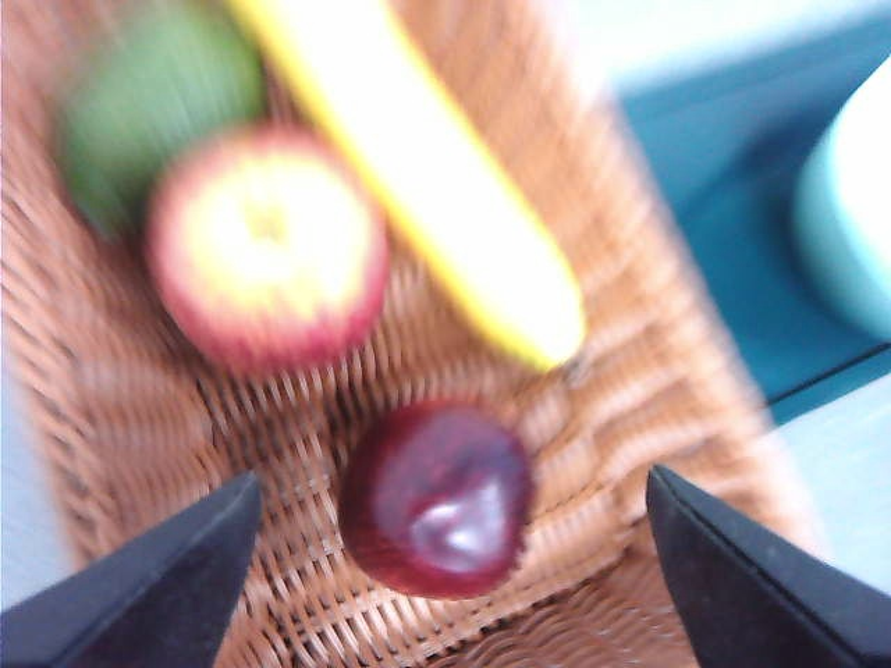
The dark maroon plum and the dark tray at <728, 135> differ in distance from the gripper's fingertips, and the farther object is the dark tray.
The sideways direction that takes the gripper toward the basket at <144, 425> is left.
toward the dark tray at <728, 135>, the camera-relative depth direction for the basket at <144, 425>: farther
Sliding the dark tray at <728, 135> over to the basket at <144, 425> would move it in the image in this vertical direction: down.
